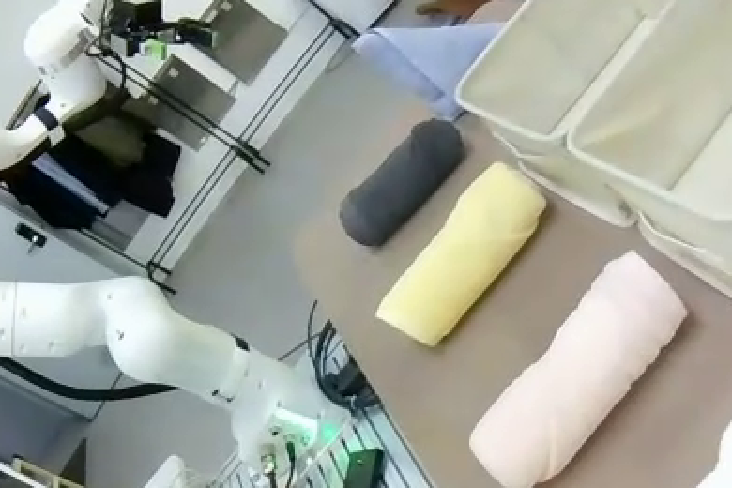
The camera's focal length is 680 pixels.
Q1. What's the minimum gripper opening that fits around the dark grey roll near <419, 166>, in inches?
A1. About 3.1in across.

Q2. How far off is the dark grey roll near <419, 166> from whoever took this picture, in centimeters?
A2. Approximately 90.5cm.

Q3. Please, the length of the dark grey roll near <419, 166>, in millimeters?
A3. around 208mm

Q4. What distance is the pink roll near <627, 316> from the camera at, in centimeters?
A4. Close to 52.1cm.

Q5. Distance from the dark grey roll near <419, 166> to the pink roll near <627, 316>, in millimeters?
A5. About 462mm, straight-line.

